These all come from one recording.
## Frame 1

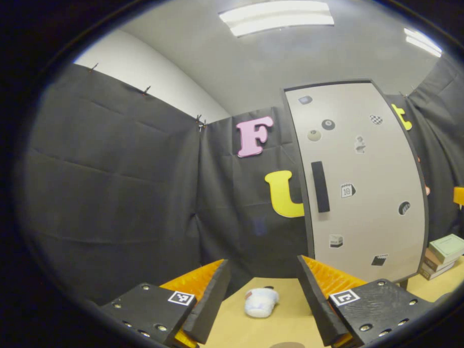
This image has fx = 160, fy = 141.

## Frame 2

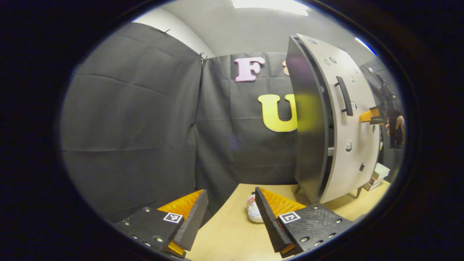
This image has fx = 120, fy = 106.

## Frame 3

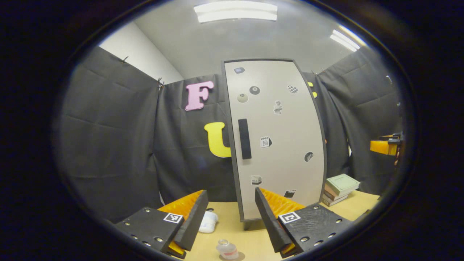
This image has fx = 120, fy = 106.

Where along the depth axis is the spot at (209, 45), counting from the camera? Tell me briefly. About 159.4 cm.
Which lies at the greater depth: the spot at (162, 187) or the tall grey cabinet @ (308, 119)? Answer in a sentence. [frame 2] The spot at (162, 187), it's more distant.
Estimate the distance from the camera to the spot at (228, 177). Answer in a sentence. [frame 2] Its depth is about 89.6 cm.
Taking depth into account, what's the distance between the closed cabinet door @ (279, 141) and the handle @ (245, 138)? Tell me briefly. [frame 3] approx 12.8 cm
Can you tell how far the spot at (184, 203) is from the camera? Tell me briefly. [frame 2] Looks like 9.7 cm.
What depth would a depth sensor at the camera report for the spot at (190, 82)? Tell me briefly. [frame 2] Looks like 89.5 cm.
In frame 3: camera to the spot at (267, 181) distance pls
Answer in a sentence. It's about 38.3 cm away.
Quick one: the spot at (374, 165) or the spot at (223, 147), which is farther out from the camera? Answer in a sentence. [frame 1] That would be the spot at (223, 147).
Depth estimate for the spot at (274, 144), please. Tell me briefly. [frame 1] About 108.5 cm.
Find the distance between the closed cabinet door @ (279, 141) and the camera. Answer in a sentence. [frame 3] It's about 39.9 cm away.
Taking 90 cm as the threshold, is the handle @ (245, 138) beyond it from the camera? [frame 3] No.
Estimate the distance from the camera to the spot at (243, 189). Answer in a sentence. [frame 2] I'd estimate 73.0 cm.
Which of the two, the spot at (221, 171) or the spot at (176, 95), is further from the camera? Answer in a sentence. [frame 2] I think the spot at (221, 171).
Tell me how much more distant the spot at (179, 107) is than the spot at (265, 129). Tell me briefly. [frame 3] 62.9 cm farther.
